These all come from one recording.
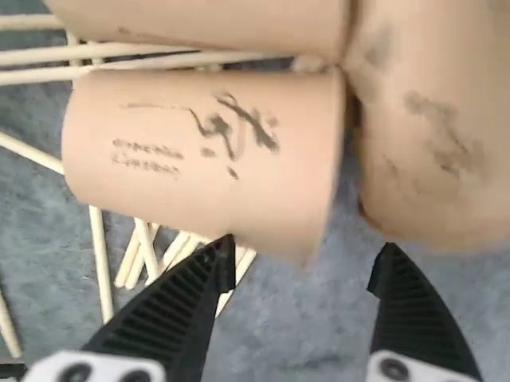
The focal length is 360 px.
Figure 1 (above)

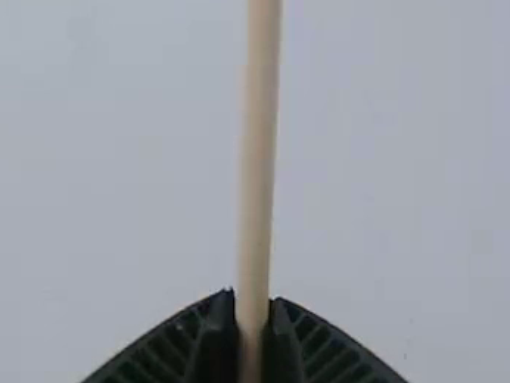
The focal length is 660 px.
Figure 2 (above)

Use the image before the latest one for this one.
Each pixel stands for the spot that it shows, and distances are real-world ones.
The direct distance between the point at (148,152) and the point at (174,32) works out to 5 cm.
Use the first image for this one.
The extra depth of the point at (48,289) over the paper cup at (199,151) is 9 cm.
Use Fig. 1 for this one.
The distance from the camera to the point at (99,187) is 12 cm.
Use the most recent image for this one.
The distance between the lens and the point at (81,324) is 39 cm.
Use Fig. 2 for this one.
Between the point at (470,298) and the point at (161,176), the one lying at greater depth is the point at (161,176).
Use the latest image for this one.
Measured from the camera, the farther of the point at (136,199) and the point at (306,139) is the point at (136,199).
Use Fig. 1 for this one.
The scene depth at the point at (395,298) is 10 cm.
